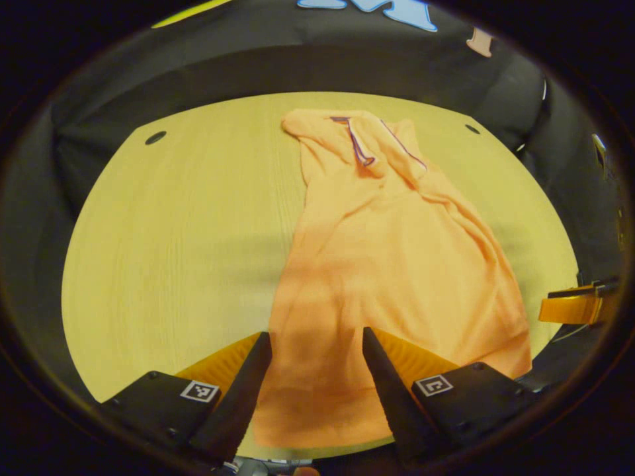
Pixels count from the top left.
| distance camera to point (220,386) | 6.6 cm |
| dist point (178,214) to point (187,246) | 6.5 cm |
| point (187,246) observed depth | 21.3 cm |
